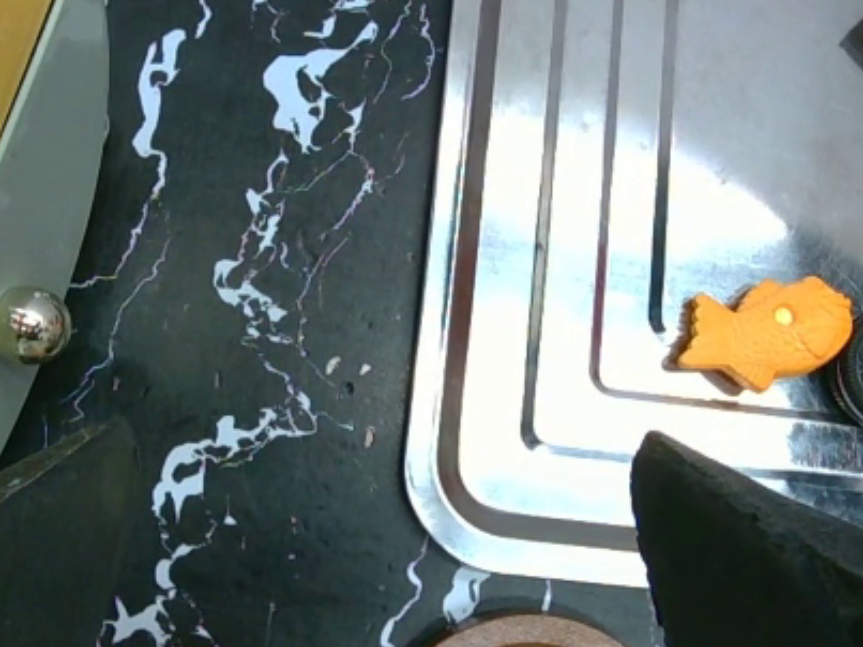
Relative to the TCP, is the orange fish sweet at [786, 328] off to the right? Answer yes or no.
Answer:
Yes.
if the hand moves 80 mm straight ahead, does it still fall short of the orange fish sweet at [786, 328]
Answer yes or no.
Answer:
Yes.
